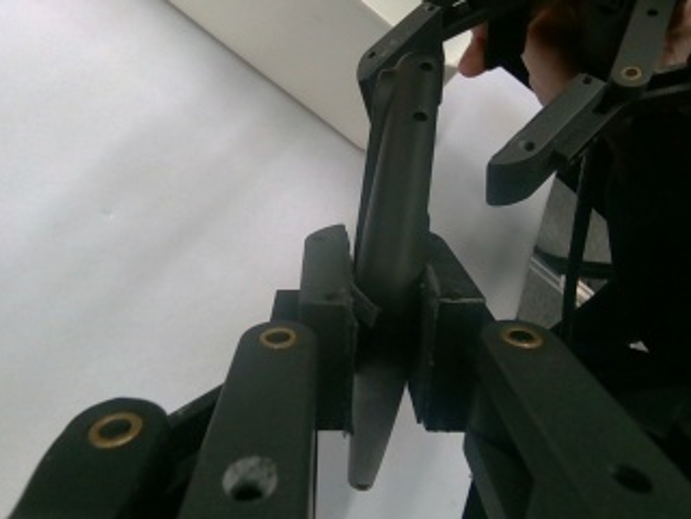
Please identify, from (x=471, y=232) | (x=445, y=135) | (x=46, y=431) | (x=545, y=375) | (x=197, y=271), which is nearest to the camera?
(x=545, y=375)

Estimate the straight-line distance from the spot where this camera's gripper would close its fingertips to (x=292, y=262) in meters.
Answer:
0.170

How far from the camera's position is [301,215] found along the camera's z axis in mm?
298

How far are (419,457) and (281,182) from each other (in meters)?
0.184

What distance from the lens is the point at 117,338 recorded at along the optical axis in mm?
217

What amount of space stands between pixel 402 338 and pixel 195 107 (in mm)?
259

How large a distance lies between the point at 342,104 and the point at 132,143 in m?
0.139

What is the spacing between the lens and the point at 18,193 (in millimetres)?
225

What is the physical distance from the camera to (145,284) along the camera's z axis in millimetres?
234

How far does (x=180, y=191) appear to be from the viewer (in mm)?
266

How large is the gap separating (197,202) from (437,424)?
219mm

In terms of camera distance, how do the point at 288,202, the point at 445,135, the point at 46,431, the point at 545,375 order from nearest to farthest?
the point at 545,375
the point at 46,431
the point at 288,202
the point at 445,135

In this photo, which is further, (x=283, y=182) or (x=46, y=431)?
(x=283, y=182)

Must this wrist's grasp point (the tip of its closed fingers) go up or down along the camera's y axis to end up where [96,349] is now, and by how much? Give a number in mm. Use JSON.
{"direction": "down", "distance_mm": 34}

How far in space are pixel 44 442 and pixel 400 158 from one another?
18.7cm

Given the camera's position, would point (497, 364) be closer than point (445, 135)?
Yes

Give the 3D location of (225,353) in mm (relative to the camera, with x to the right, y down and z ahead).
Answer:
(-61, 48, 237)

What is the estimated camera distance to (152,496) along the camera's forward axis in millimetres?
52

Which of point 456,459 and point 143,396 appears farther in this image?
point 456,459

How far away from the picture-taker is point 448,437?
274mm

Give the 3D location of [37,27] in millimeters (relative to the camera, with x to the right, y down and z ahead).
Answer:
(-187, -141, 273)

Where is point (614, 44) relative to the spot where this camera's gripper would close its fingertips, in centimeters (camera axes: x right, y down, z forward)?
(9.5, -8.7, 6.3)

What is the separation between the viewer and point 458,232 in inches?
14.03

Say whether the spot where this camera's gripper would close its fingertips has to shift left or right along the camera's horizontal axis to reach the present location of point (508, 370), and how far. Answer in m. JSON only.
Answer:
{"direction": "right", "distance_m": 0.019}

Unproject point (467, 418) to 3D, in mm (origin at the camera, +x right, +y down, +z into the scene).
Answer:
(22, 28, 84)

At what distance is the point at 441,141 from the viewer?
396mm

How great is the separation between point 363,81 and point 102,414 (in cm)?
14.0
